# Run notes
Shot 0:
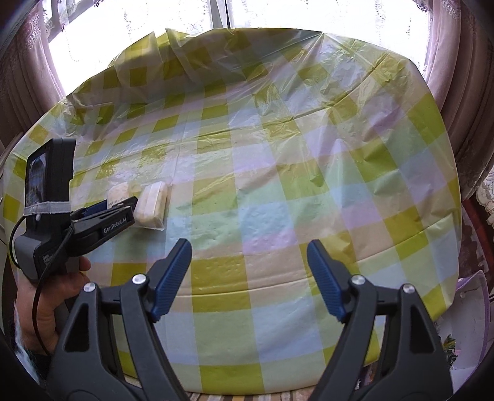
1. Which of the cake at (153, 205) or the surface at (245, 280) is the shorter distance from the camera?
the surface at (245, 280)
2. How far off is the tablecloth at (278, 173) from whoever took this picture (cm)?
~24.4 centimetres
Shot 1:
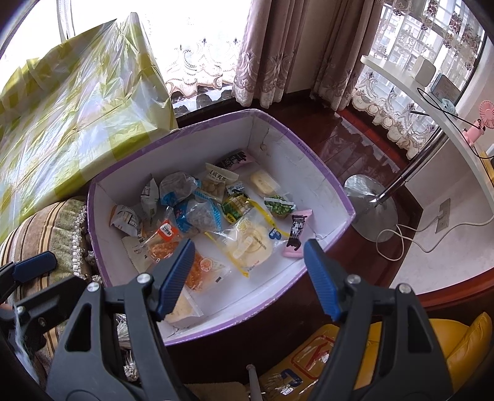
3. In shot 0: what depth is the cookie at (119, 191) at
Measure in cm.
~22.9 centimetres
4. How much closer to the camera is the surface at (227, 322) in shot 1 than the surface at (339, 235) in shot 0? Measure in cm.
3.2 centimetres
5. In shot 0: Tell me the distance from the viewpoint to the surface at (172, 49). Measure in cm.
~35.7 centimetres
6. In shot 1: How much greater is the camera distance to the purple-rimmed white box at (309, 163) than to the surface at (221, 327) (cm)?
~13.5 centimetres
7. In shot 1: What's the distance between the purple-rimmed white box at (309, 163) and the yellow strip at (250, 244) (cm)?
~14.8 centimetres
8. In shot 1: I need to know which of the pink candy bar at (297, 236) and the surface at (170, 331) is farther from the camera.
the pink candy bar at (297, 236)
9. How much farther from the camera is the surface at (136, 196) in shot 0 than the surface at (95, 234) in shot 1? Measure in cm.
6.8 centimetres
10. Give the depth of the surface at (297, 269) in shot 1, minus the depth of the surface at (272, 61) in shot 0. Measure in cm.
-12.8 centimetres
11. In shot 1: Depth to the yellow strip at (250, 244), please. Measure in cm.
~26.2 centimetres
